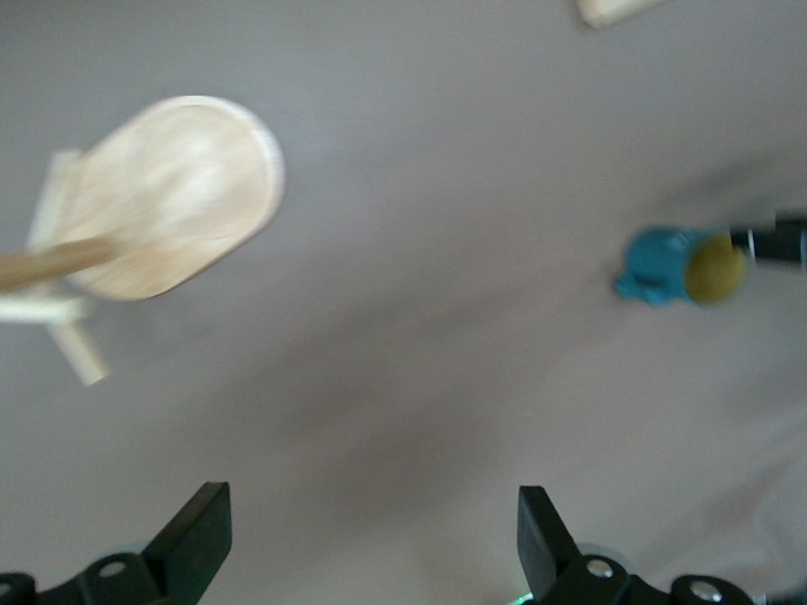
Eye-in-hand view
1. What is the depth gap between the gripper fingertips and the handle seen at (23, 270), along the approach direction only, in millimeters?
141 mm
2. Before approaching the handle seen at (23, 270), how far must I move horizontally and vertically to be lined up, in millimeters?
Left: 227 mm, then up: 73 mm
